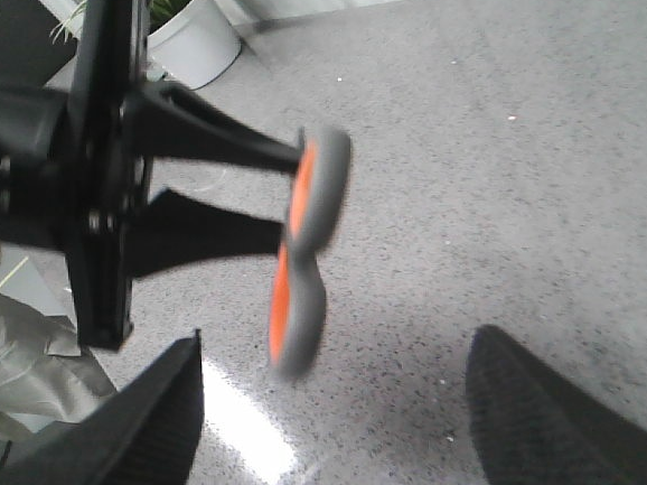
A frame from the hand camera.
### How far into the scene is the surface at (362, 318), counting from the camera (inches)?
approx. 17.3 in

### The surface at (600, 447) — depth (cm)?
approx. 7.0 cm

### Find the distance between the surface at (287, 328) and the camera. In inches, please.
approx. 6.1 in

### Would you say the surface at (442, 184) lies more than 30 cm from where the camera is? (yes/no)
yes

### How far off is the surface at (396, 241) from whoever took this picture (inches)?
approx. 18.6 in

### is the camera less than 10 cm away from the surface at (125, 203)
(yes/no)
no

